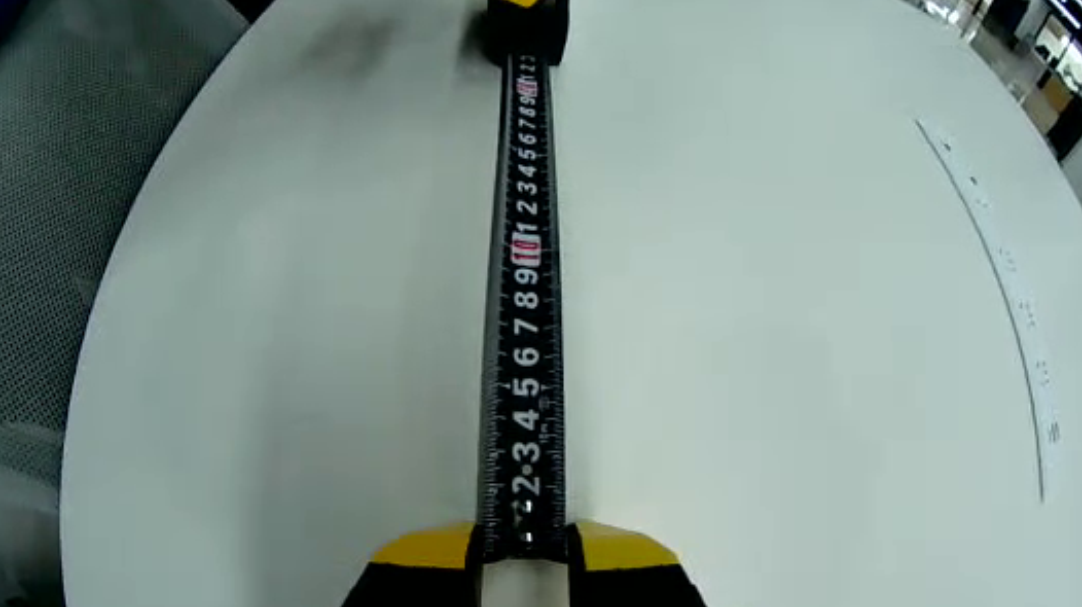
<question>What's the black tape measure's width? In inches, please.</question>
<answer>1 in</answer>
